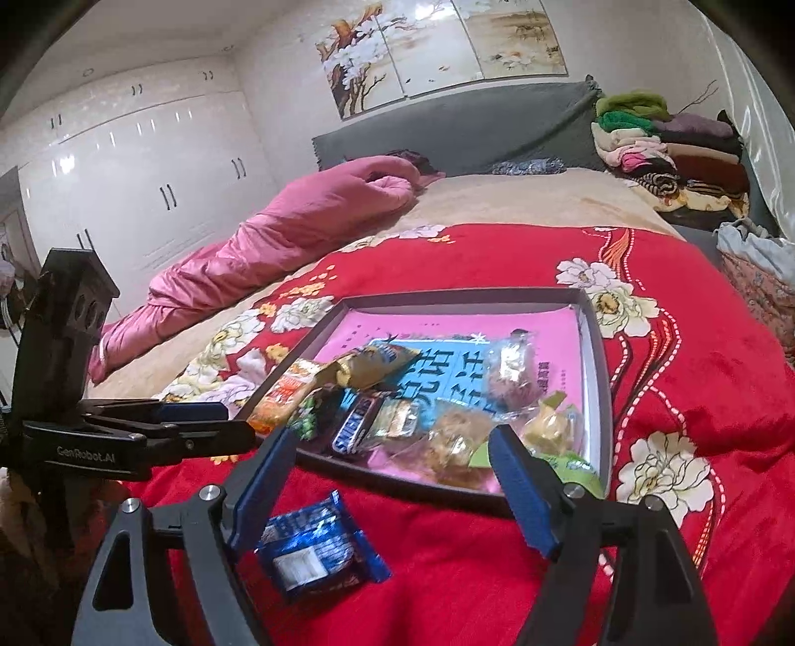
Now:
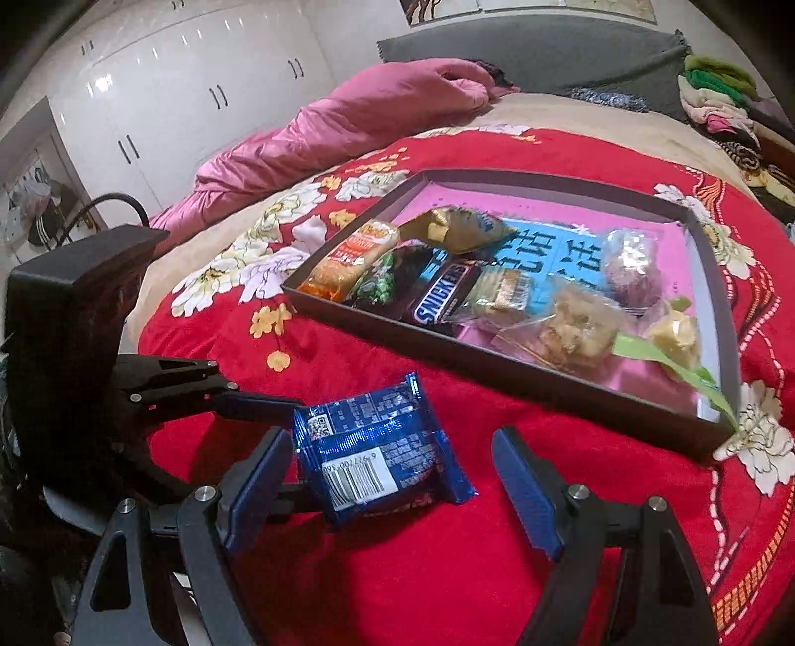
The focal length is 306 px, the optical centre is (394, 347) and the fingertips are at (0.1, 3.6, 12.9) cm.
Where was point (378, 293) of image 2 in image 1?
[304, 431]
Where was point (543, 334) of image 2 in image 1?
[426, 454]
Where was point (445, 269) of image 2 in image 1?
[356, 403]
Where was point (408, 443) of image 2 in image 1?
[333, 543]
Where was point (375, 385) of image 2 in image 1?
[310, 501]
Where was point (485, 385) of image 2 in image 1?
[389, 495]
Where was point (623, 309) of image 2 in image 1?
[500, 416]
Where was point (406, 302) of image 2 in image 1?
[328, 434]
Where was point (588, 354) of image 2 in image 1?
[461, 464]
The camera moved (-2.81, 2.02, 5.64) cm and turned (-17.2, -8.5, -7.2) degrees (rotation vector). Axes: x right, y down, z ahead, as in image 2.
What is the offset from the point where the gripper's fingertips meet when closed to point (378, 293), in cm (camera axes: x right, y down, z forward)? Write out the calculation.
Same point in image 1: (304, 431)
Lens distortion: too large to triangulate
Depth ~ 18.2 cm
Right of the camera = (x - centre x) * depth / focal length = (378 - 394) * 18.2 / 306 = -1.0 cm
Down from the camera = (y - centre y) * depth / focal length = (293 - 347) * 18.2 / 306 = -3.2 cm
From the fingertips = (right, down, depth) - fingertips = (-1.0, -3.2, 18.2) - (0.1, 3.6, 12.9) = (-1.1, -6.8, 5.3) cm
Between the fingers? no
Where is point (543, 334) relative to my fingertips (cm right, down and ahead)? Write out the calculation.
Same point in image 1: (426, 454)
Lens distortion: too large to triangulate
Depth ~ 13.5 cm
Right of the camera ~ 7.2 cm
Down from the camera ~ -0.6 cm
From the fingertips = (right, down, depth) - fingertips = (7.2, -0.6, 13.5) - (0.1, 3.6, 12.9) = (7.1, -4.2, 0.6) cm
Between the fingers? no
